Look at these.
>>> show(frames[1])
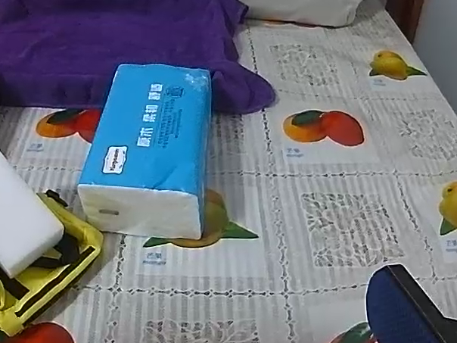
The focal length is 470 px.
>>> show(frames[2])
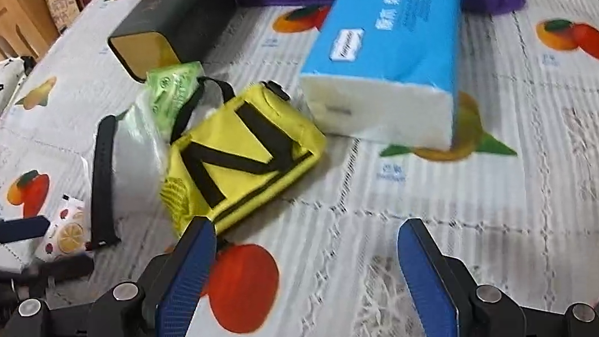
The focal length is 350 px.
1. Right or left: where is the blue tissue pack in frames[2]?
Right.
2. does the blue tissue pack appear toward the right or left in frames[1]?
Left.
